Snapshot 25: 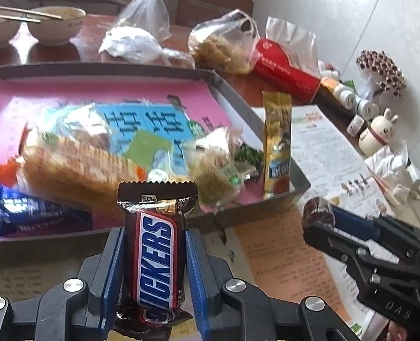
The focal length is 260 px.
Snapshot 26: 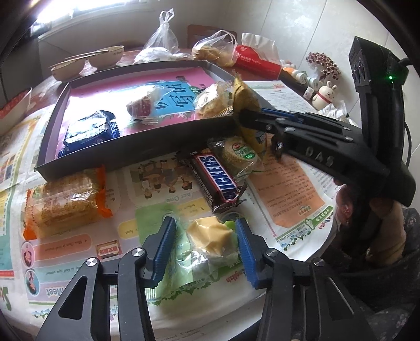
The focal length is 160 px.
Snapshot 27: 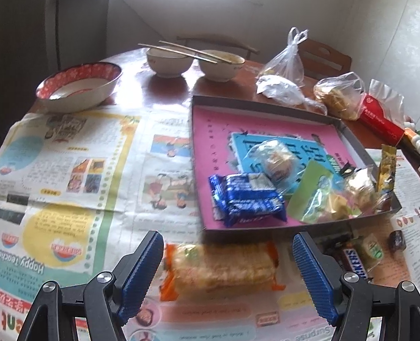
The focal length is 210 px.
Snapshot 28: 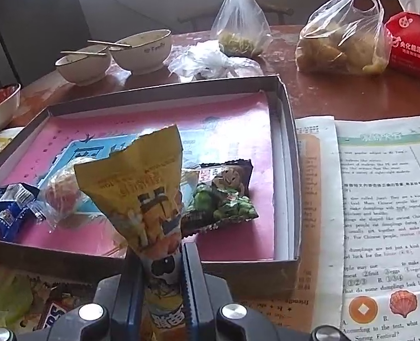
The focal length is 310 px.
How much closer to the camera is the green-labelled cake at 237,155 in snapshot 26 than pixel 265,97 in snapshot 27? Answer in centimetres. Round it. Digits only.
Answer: 31
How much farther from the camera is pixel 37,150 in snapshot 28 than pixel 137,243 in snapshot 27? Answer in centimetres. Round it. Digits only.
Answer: 15
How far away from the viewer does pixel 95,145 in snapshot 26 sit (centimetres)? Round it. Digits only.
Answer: 11
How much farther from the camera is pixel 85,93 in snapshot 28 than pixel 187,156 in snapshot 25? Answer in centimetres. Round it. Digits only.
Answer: 31
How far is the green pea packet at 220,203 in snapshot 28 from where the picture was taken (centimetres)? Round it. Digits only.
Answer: 19
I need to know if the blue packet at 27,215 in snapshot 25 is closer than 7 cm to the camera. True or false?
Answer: false
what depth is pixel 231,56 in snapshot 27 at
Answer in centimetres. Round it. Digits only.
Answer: 49
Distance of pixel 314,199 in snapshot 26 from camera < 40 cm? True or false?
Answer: true
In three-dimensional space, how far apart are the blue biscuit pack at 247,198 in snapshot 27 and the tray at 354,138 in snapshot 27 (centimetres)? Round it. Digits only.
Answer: 29
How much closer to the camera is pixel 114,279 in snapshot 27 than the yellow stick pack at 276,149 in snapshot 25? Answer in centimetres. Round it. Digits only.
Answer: 17
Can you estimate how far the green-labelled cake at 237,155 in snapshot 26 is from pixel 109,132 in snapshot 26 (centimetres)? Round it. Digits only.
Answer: 13
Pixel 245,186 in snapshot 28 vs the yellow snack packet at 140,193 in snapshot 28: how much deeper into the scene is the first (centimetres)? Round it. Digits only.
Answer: 12
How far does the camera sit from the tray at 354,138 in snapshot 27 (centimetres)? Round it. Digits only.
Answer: 33
